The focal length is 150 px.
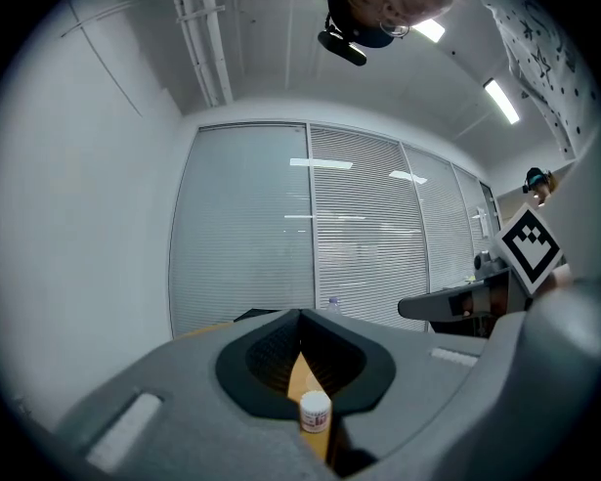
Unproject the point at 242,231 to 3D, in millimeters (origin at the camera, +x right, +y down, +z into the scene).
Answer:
(-420, -67, 1028)

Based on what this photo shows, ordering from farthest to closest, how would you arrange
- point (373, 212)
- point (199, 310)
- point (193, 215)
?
point (373, 212) → point (193, 215) → point (199, 310)

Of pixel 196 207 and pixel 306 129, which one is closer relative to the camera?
pixel 196 207

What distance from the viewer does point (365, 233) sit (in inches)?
44.87

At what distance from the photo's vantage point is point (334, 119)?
136.3cm

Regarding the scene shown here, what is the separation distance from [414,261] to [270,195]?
1414mm

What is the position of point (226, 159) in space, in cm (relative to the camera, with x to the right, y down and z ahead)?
(-65.2, -70.9, 111.3)

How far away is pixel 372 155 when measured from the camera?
131.5 cm

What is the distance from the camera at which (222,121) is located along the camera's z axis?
1.16 meters

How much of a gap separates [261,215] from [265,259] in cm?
32.8

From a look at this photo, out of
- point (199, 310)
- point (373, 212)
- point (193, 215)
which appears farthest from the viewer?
point (373, 212)

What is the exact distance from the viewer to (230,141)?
115.3cm

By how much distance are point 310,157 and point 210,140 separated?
99.8 centimetres

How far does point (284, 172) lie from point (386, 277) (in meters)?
1.21

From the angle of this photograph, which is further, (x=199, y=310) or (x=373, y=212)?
(x=373, y=212)

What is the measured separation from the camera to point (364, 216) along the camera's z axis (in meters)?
1.17

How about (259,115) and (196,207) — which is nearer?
(196,207)

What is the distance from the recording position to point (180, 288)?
89.2cm

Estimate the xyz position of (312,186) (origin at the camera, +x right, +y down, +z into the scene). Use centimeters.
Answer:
(9.5, -44.1, 114.6)

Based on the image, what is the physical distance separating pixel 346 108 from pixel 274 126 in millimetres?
1032

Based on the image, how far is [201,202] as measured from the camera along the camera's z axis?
102.4cm

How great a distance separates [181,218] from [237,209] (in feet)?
1.60

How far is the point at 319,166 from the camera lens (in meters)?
1.20
